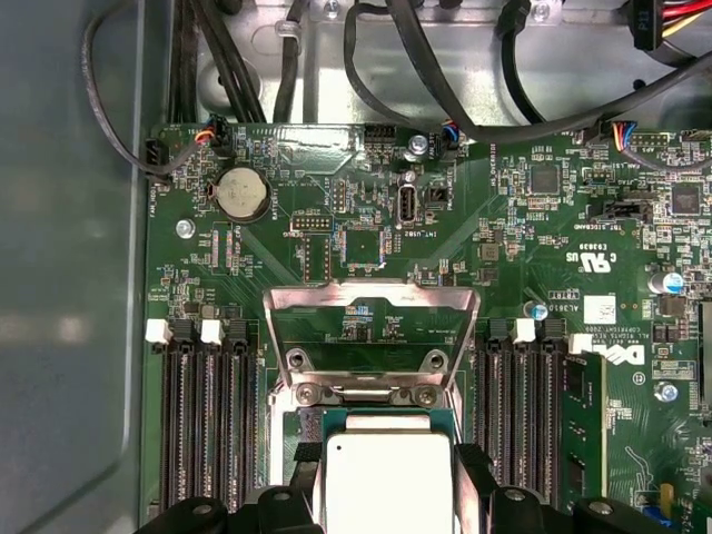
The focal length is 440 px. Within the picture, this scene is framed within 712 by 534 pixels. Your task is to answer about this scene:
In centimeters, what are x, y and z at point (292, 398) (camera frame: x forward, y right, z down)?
(16.8, -2.4, 4.8)

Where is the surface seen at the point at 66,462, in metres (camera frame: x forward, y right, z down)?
(0.135, -0.089, 0.059)

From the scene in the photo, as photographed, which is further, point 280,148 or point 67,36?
point 280,148

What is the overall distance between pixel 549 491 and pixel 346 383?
9.1 centimetres

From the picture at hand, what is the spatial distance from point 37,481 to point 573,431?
17.4 cm

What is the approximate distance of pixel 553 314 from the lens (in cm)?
17.7

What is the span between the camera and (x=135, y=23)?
0.557 feet

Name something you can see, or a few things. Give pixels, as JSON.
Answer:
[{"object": "thin silver-framed cpu cover", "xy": [367, 296]}]

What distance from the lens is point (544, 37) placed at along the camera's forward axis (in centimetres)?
19.4

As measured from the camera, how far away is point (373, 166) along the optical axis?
17.9cm

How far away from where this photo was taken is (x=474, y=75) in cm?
19.4

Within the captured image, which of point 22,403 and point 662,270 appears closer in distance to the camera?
point 22,403

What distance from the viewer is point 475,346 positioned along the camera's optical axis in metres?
0.18

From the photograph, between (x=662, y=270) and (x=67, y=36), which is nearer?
(x=67, y=36)

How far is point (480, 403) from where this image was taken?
0.570 ft

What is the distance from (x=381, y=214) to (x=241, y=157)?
0.201 feet

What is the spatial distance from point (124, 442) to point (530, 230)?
180mm

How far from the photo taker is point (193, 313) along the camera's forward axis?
0.18 m
